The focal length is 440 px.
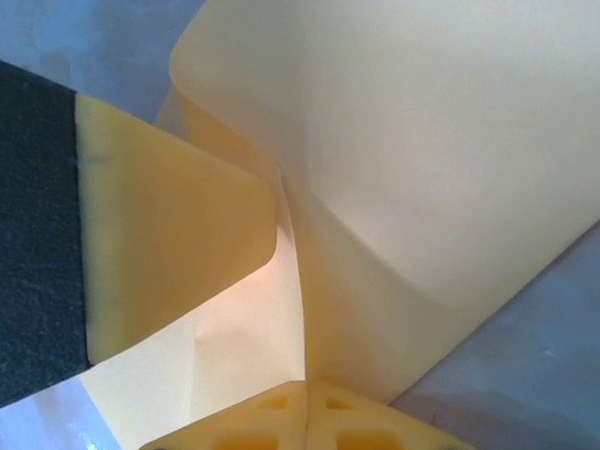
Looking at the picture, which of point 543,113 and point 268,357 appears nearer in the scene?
point 543,113

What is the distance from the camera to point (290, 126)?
0.313ft

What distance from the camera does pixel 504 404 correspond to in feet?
0.236

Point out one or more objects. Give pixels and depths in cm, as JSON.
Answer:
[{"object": "paper", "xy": [450, 136], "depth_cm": 7.6}]

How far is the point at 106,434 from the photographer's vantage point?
0.469 ft

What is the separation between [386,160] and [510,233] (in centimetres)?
2.6

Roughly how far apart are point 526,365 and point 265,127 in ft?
0.231

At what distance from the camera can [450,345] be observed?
7.7cm

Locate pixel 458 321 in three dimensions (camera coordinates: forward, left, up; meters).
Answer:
(0.076, -0.028, -0.017)

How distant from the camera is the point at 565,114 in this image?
6.7 cm

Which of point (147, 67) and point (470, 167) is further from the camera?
point (147, 67)

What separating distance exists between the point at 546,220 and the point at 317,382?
0.173ft

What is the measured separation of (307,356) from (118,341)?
5.0 cm

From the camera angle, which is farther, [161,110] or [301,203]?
[161,110]

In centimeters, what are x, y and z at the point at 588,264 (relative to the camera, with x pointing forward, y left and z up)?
(6.5, -4.4, -0.6)

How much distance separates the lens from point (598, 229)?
6.4 cm

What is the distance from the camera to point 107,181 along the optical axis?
2.09 inches

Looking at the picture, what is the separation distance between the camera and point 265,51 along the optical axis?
10.0 cm
